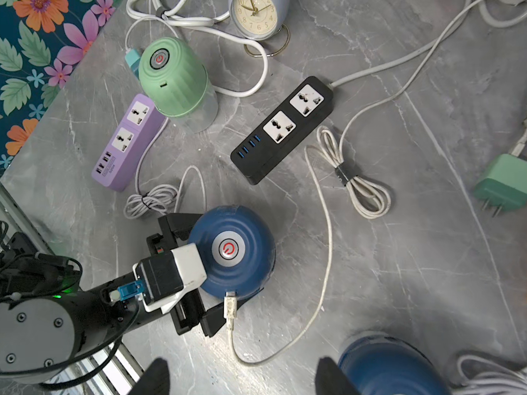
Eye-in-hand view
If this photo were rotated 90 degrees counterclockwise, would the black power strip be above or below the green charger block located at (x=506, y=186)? Below
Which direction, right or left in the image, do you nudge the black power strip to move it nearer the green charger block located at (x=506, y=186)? Right
